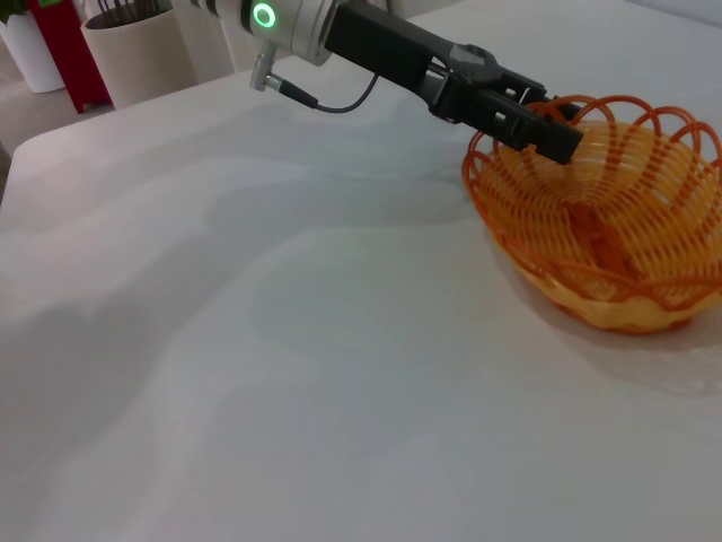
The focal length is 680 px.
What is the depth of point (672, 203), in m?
0.37
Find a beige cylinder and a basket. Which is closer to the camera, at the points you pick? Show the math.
Beige cylinder: pixel (130, 51), depth ≈ 183.7 cm
Basket: pixel (615, 242), depth ≈ 36.0 cm
Compare the depths: 36.0 < 183.7
Answer: basket
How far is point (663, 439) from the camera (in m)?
0.26
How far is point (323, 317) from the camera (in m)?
0.36
